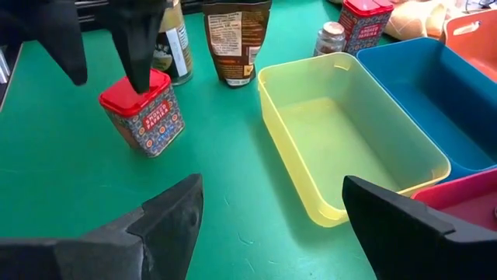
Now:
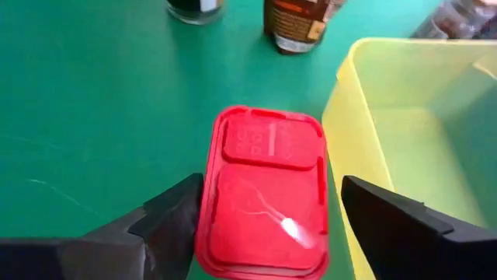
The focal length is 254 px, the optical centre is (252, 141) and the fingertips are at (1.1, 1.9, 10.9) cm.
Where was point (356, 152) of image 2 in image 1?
[281, 135]
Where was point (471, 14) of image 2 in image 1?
[332, 41]
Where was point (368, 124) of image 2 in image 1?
[278, 117]
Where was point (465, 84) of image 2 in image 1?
[339, 78]
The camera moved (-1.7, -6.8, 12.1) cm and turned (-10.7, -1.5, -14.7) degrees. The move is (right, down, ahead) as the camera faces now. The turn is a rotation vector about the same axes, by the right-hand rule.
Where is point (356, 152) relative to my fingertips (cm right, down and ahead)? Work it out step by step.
Match in image 1: (281, 135)
Lens distortion: small
With the camera's turn undone = (281, 135) rotated by (10.7, 1.5, 14.7) degrees = (295, 96)
Parallax in x = 295 - 356 = -61 px
Pixels from centre = 295 - 252 = 43 px
Depth = (focal length * move right - pixels from centre * move ahead) / parallax = (254 * (-1.7) - 43 * 12.1) / (-61) = (-431.8 - 520.3) / (-61) = -952.1 / (-61) = 15.6 cm
Right of the camera = (x - centre x) * depth / focal length = (356 - 252) * 15.6 / 254 = 6.4 cm
Down from the camera = (y - centre y) * depth / focal length = (152 - 141) * 15.6 / 254 = 0.7 cm
From the fingertips = (right, down, depth) - fingertips = (6.4, 0.7, 15.6) - (1.1, 1.9, 10.9) = (5.3, -1.2, 4.7) cm
Between the fingers? no
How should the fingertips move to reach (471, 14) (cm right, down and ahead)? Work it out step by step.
Match in image 1: (332, 41)
Lens distortion: small
With the camera's turn undone = (332, 41) rotated by (10.7, 1.5, 14.7) degrees = (379, 8)
Parallax in x = 379 - 471 = -92 px
Pixels from centre = 379 - 252 = 127 px
Depth = (focal length * move right - pixels from centre * move ahead) / parallax = (254 * (-1.7) - 127 * 12.1) / (-92) = (-431.8 - 1536.7) / (-92) = -1968.5 / (-92) = 21.4 cm
Right of the camera ≈ 18.7 cm
Down from the camera ≈ -10.8 cm
From the fingertips = (right, down, depth) - fingertips = (18.7, -10.8, 21.4) - (1.1, 1.9, 10.9) = (17.6, -12.7, 10.5) cm
Between the fingers? no
